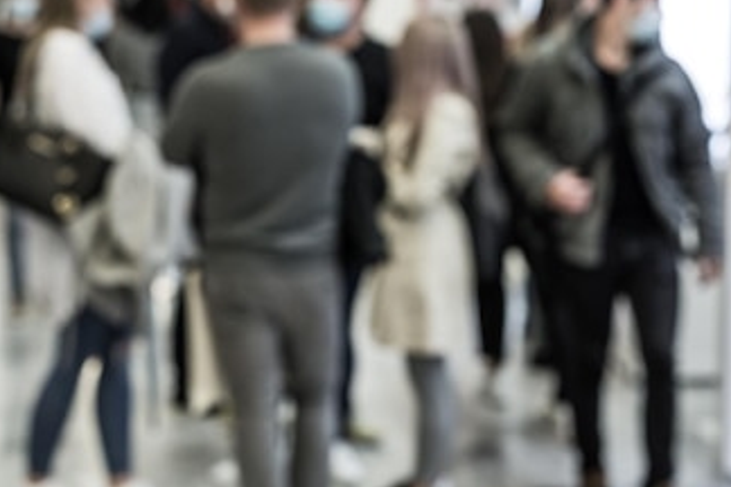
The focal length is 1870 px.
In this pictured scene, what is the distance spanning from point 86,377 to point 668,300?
8.50ft

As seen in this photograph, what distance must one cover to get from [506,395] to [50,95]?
2.47 m

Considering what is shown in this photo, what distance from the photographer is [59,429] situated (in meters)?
4.97

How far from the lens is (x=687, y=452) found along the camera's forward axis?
6037 millimetres

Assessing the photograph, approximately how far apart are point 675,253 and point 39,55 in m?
1.72

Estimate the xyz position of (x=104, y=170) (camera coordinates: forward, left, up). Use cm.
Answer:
(476, 67, 19)

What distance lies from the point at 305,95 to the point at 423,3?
6.38 metres

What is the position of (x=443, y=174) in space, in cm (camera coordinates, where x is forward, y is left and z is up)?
(476, -20, 17)

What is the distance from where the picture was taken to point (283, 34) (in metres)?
4.27

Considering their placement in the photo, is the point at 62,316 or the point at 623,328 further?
the point at 623,328

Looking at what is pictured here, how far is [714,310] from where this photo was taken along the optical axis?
23.2ft

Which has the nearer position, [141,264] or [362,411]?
[141,264]

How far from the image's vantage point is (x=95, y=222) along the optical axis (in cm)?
475

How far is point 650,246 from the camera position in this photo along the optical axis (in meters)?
4.84

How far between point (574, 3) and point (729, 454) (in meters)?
1.44

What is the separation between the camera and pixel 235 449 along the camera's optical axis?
4408 mm

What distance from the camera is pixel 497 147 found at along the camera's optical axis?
5289mm

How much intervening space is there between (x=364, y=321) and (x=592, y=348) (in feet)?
10.3

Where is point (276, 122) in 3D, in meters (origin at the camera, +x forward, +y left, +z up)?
(4.16, 0.20, 0.27)

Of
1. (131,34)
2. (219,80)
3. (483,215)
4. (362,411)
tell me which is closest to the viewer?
(219,80)

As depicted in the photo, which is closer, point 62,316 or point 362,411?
point 62,316

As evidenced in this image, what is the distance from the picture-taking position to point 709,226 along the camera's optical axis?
4.78 meters

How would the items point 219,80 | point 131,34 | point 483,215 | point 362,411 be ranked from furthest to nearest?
point 131,34 > point 362,411 > point 483,215 > point 219,80
